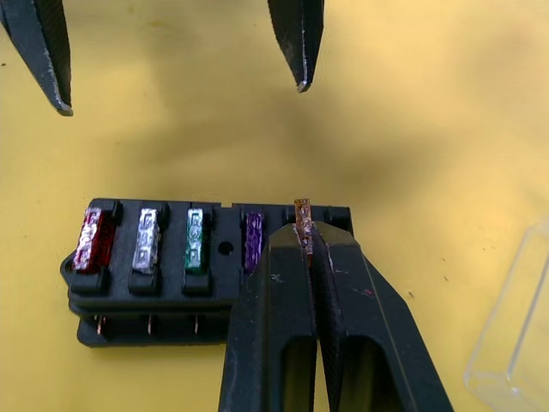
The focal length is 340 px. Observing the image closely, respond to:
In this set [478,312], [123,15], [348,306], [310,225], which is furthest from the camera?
[123,15]

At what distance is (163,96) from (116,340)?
0.123 metres

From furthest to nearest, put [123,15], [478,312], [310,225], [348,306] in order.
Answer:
[123,15], [478,312], [310,225], [348,306]

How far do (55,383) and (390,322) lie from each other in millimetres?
114

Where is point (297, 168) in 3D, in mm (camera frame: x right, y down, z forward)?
(12, -16, 168)

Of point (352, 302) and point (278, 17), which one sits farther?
point (278, 17)

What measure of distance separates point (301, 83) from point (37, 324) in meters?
0.126

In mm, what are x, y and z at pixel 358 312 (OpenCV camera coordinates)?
(16, 21, 62)

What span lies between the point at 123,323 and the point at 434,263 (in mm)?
134

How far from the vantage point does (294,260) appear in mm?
71

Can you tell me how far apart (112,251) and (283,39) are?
0.305 feet

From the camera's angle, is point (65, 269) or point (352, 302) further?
point (65, 269)

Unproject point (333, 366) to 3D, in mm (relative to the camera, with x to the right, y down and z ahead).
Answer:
(11, 32, 64)

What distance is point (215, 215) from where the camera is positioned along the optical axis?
12.1 centimetres

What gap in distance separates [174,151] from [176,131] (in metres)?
0.012

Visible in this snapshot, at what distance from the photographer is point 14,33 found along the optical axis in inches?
3.41

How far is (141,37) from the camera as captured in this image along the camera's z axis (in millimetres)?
198

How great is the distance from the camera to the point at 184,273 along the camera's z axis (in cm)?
10.6

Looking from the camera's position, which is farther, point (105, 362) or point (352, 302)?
point (105, 362)

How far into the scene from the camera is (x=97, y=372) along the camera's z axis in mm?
115

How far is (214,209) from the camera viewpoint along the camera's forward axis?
4.77 inches

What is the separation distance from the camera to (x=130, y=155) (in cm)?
15.8

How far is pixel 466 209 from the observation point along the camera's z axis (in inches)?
6.92
